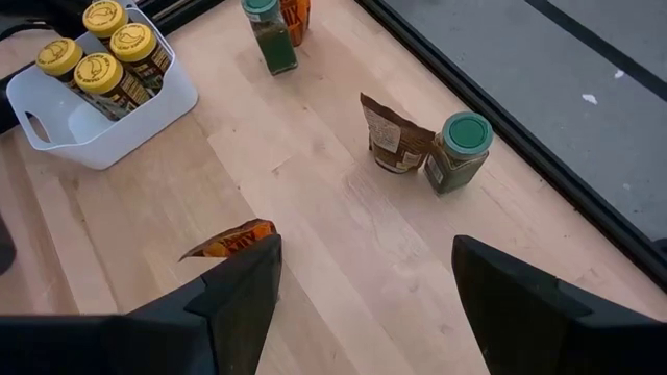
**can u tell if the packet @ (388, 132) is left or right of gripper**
right

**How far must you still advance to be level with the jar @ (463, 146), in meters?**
0.203

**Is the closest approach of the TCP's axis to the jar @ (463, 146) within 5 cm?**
nope

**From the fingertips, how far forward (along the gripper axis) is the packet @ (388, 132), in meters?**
0.251

